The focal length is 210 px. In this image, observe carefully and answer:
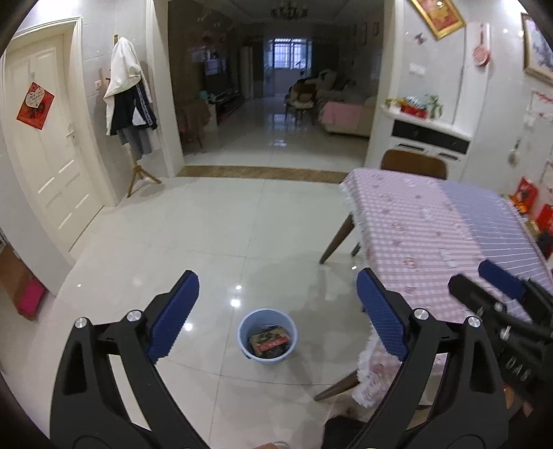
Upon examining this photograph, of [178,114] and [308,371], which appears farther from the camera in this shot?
[178,114]

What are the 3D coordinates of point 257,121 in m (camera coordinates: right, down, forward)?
(-0.413, -1.797, 3.909)

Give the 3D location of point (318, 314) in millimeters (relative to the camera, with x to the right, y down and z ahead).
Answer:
(228, 569, 1092)

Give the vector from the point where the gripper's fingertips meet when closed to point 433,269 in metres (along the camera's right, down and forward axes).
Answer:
(0.437, 0.125, 0.340)

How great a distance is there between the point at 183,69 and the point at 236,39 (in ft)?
10.588

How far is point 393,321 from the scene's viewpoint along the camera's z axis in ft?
0.248

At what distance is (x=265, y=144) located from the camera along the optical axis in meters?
2.941

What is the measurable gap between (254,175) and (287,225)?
2.704 feet

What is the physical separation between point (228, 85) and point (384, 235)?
213.66 inches

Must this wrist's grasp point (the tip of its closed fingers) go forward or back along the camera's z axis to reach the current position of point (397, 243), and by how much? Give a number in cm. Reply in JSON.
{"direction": "forward", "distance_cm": 42.2}

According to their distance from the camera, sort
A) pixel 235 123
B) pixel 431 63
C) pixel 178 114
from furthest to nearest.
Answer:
pixel 235 123 → pixel 178 114 → pixel 431 63

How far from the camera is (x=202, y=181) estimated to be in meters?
2.153

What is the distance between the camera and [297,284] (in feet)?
4.088

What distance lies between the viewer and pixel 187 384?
0.731 metres

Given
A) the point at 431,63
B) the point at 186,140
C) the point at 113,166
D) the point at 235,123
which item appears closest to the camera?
the point at 431,63

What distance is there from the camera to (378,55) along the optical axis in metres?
2.721

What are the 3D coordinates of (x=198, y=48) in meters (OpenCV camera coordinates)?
(-1.420, -2.910, 2.747)

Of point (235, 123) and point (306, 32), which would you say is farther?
point (306, 32)

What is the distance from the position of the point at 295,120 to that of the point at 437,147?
302.8 centimetres

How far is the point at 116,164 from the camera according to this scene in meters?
1.763

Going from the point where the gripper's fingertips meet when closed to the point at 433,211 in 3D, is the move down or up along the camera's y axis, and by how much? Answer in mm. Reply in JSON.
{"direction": "up", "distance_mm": 39}

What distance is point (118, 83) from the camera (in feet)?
3.699

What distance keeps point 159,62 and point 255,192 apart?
1698 millimetres

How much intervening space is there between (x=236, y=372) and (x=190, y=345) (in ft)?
0.936

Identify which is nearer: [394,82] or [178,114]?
[394,82]

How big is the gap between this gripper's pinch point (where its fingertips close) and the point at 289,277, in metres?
1.216

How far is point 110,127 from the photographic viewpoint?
4.344 feet
